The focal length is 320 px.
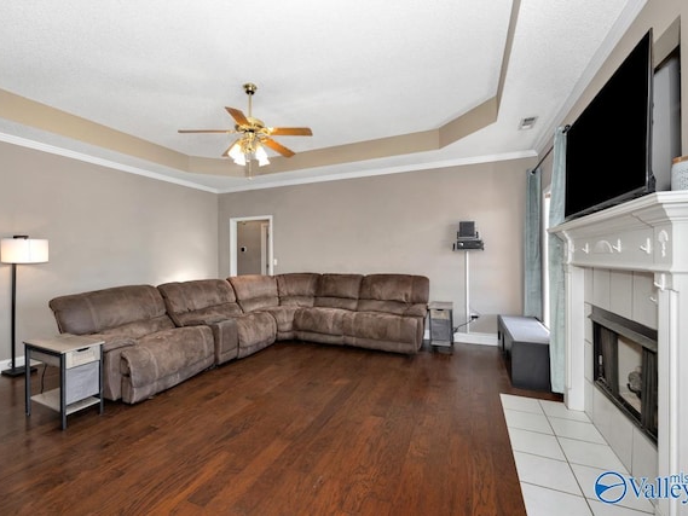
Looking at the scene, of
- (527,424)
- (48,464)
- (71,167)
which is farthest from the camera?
(71,167)

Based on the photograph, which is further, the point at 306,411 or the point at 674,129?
the point at 306,411

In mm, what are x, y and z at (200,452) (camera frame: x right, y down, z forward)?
(-957, 1287, 2050)

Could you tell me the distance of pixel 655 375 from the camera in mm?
1678

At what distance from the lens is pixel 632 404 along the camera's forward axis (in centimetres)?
196

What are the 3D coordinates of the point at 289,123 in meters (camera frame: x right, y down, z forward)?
(-0.68, -1.65, 3.85)

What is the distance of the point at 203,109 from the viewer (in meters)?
3.44

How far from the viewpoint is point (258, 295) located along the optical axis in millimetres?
5047

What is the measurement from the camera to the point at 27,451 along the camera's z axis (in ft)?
6.62

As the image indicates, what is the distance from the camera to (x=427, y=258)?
16.1 feet

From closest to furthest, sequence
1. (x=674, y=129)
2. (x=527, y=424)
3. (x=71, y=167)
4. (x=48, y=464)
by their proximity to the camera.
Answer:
(x=674, y=129) < (x=48, y=464) < (x=527, y=424) < (x=71, y=167)

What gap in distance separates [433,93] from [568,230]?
183 centimetres

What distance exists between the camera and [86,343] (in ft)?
8.11

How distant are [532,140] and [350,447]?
3.96 meters

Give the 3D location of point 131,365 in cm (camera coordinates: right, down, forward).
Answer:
(-182, 92, 263)

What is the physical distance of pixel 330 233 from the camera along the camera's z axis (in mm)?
5506

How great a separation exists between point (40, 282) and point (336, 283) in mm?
3841

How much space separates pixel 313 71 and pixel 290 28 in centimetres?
55

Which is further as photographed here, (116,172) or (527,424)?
(116,172)

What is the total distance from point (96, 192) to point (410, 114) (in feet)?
14.2

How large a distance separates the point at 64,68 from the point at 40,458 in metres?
3.04

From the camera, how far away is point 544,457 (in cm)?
205

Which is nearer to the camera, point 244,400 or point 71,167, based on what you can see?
point 244,400
